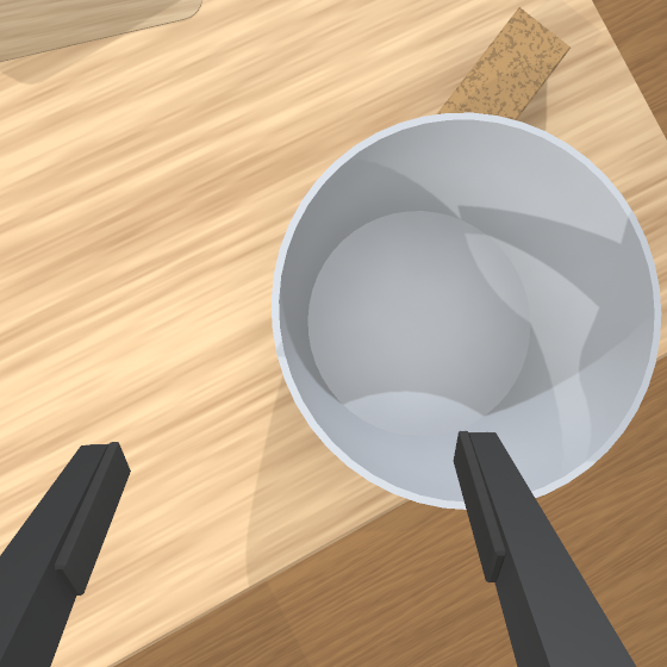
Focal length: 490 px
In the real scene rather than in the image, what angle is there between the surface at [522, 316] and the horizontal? ~0 degrees
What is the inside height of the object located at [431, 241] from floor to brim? ~6cm
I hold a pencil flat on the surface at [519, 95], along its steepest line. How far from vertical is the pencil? ~90 degrees
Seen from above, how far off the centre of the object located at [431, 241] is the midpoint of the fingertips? ~7cm
